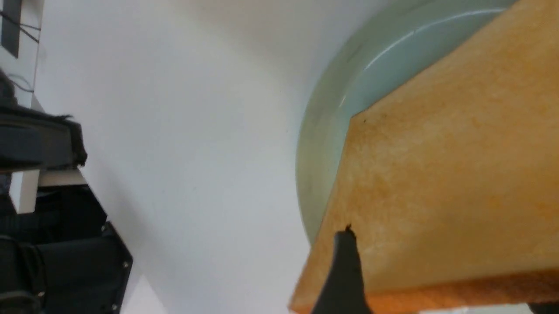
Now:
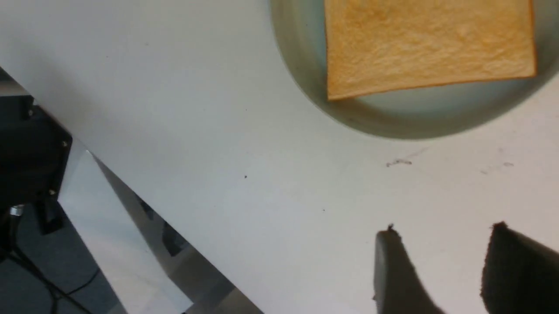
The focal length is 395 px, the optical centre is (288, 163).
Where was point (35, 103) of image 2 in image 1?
[107, 220]
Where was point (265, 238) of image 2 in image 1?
out of view
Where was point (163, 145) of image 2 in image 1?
[202, 292]
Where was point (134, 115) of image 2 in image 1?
[180, 254]
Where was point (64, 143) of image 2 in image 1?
[126, 263]
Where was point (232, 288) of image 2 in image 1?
out of view
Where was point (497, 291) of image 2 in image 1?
on the gripper
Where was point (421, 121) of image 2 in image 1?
out of view
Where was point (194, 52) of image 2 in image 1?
[234, 206]
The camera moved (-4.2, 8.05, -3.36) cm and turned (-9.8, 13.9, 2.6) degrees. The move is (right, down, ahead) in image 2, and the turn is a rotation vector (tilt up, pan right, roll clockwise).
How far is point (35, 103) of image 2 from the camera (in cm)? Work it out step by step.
Match in image 1: (107, 220)
Lens distortion: small
Corrected for the turn = (107, 220) rotated by (9.8, -13.9, -2.6) degrees = (-21, 167)
Parallax in y = 167 - 103 = 64 px
Pixels from centre = 167 - 163 = 4 px
Depth = (focal length × move down - pixels from centre × move ahead) / parallax = (395 × 8.05 - 4 × (-3.36)) / 64 = (3179.75 - (-13.44)) / 64 = 3193.19 / 64 = 49.9 cm
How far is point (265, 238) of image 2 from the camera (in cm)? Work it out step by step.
Match in image 1: out of view, so can't triangulate
Depth by eye ≈ 34.1 cm
